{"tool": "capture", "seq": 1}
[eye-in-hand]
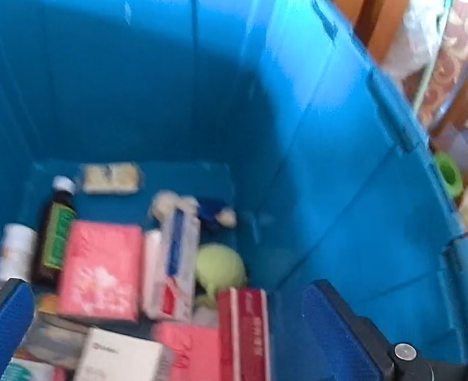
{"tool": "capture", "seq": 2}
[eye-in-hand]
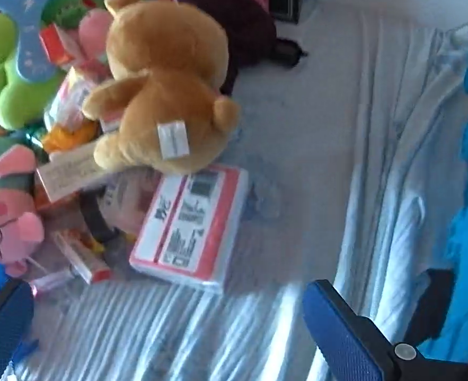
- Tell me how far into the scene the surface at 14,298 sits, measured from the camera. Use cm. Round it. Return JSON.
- {"value_cm": 8}
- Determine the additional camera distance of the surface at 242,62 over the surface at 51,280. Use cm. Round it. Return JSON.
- {"value_cm": 12}
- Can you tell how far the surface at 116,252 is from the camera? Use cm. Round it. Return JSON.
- {"value_cm": 29}
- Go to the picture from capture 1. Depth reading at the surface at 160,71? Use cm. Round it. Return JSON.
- {"value_cm": 31}
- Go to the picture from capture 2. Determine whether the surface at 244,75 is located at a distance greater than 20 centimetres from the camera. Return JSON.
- {"value": true}
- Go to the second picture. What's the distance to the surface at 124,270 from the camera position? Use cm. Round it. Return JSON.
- {"value_cm": 28}
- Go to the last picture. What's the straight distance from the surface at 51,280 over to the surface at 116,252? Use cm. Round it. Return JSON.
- {"value_cm": 7}
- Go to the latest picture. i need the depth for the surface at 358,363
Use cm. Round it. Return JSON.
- {"value_cm": 7}
